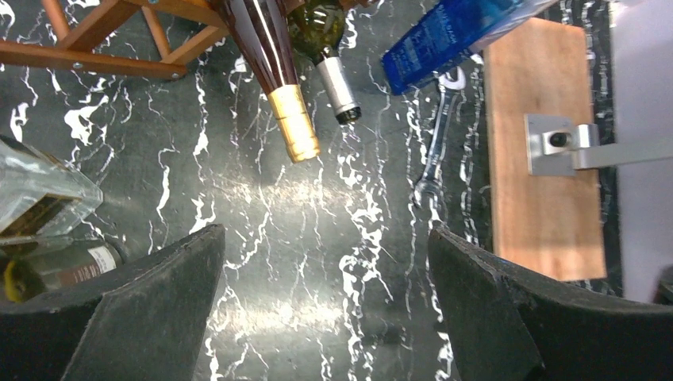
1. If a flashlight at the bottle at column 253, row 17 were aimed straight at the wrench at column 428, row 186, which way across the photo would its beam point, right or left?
Right.
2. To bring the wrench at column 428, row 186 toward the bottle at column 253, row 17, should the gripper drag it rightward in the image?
No.
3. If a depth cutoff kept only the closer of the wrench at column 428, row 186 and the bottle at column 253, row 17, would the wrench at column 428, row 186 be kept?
No.
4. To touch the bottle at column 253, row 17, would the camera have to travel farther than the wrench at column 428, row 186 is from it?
No.
